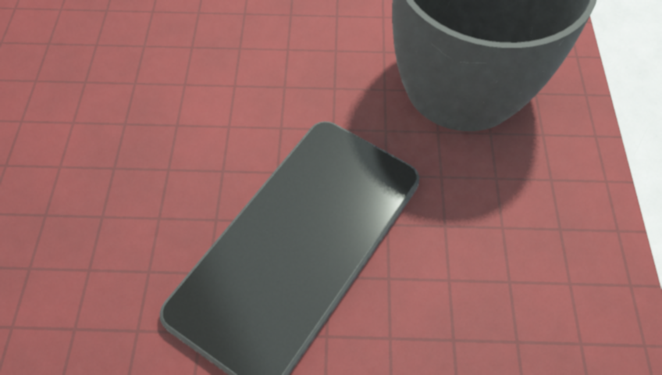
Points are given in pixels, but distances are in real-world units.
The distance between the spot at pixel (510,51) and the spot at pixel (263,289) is 177 millimetres.
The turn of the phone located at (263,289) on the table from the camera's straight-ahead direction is 33°.
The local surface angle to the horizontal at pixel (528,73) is 87°.
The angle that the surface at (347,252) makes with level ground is 0°.
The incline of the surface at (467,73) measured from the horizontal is 87°.
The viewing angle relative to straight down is 30°.
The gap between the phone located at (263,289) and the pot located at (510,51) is 36 millimetres.
